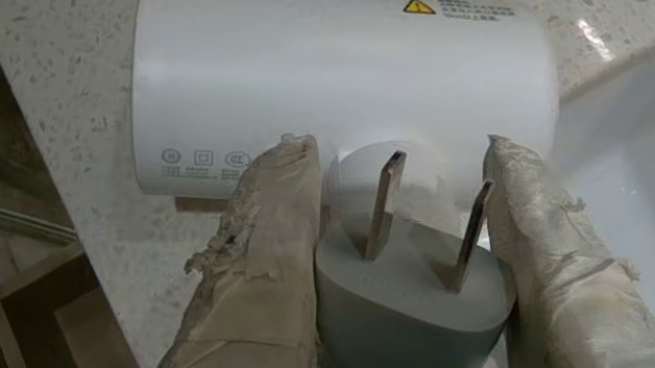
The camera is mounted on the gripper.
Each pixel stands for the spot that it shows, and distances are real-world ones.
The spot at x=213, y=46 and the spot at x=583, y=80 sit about 17 centimeters from each other.
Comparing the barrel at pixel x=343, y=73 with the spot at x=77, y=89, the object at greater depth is the spot at x=77, y=89.
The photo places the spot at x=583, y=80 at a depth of 28 centimeters.
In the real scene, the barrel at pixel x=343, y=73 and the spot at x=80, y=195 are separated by 14 centimeters, point to point.
